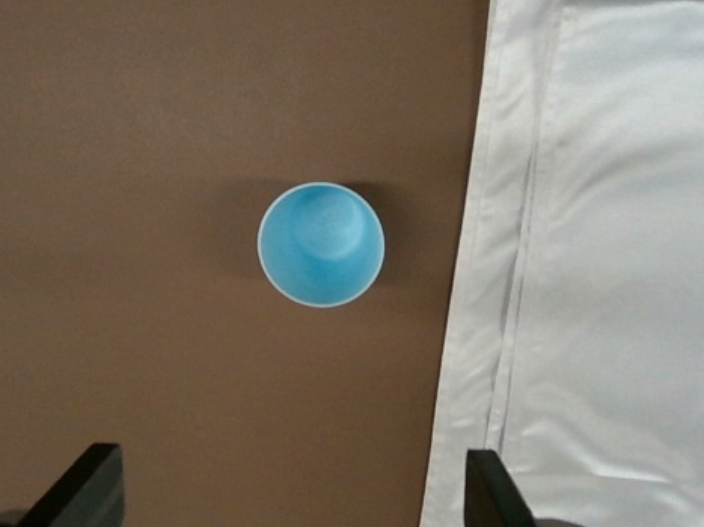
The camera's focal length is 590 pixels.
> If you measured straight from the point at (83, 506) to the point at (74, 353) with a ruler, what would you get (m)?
A straight line from the point at (83, 506) to the point at (74, 353) would be 0.367 m long.
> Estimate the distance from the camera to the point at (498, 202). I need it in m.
The estimated depth of the point at (498, 202) from the camera is 0.422 m.
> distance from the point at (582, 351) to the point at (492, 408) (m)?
The distance separating the point at (582, 351) and the point at (492, 408) is roughly 0.080 m.
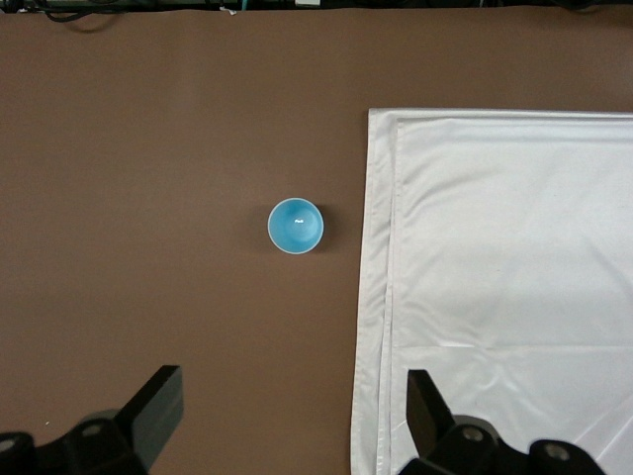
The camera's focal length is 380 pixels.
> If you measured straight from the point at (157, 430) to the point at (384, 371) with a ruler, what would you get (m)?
A straight line from the point at (157, 430) to the point at (384, 371) would be 0.523 m long.
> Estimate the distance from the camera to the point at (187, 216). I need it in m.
The estimated depth of the point at (187, 216) from the camera is 0.616 m.
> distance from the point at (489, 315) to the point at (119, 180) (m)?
The distance separating the point at (489, 315) and the point at (119, 180) is roughly 0.627 m.
